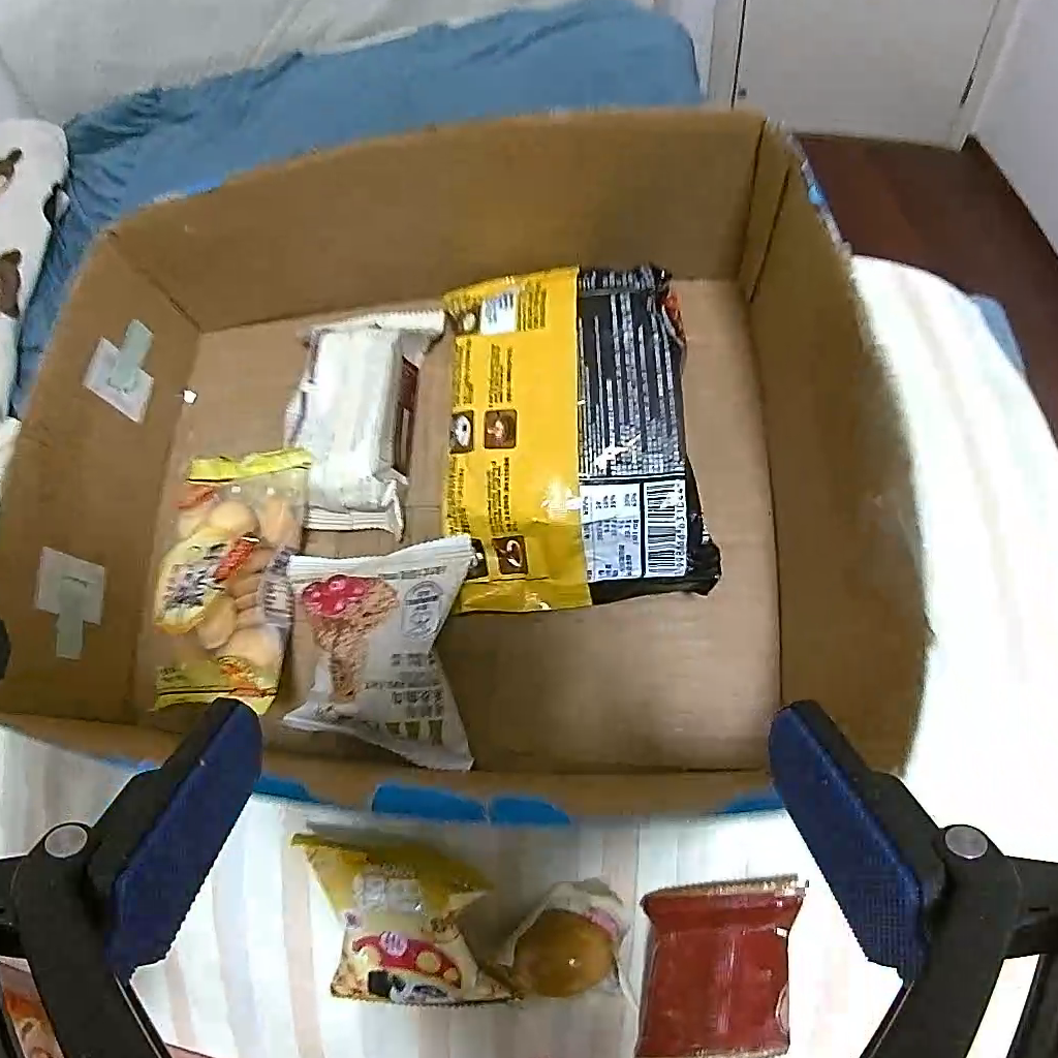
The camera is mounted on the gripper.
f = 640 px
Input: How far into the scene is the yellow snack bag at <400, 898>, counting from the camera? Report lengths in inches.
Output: 8.4 inches
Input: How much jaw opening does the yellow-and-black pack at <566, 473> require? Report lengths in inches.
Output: 3.8 inches
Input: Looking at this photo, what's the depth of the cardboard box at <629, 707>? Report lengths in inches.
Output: 9.7 inches
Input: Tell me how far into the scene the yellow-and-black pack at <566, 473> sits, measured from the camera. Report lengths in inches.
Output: 9.7 inches
